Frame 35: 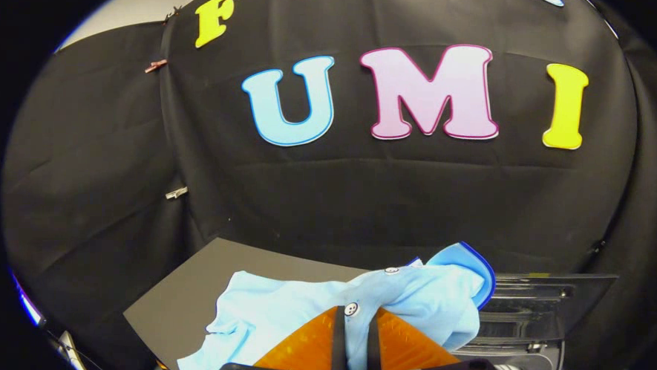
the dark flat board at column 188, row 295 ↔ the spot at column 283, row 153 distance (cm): 60
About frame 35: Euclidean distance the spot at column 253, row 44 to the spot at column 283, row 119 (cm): 36
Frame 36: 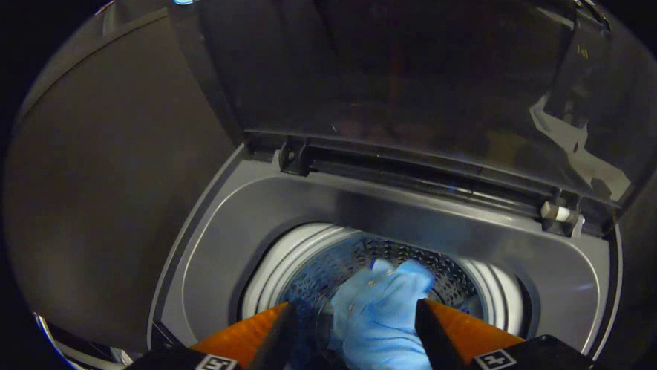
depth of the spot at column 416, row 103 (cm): 17
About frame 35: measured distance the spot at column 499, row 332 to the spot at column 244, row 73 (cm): 115
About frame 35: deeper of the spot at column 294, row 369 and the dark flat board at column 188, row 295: dark flat board at column 188, row 295
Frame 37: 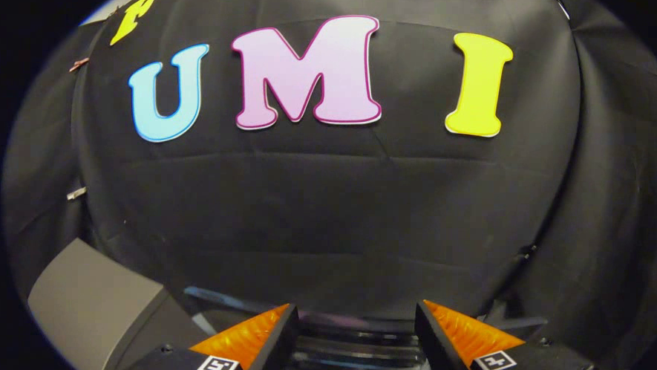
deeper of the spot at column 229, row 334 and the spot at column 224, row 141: spot at column 224, row 141
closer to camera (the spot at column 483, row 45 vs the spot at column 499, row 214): spot at column 483, row 45
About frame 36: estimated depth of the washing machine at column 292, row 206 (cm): 29
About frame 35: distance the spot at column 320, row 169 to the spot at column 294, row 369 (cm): 75
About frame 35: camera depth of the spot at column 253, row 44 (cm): 68
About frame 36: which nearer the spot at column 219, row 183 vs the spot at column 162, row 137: spot at column 162, row 137
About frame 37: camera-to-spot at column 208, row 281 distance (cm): 85
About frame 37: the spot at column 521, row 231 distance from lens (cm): 60
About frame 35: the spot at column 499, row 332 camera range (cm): 32
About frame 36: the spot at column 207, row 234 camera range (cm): 22
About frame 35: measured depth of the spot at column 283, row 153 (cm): 82
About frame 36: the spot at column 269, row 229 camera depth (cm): 30
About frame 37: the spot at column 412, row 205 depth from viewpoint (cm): 61
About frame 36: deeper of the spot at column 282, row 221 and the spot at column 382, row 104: spot at column 282, row 221
